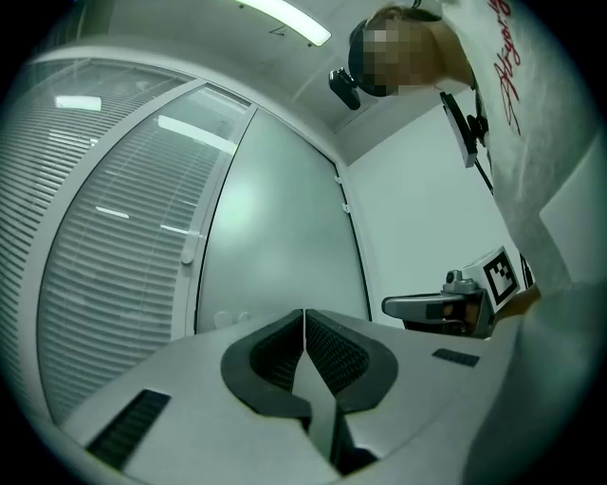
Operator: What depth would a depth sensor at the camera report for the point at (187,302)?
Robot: about 273 mm
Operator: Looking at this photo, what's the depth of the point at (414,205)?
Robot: about 897 mm
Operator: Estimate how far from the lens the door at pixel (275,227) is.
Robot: about 543 mm
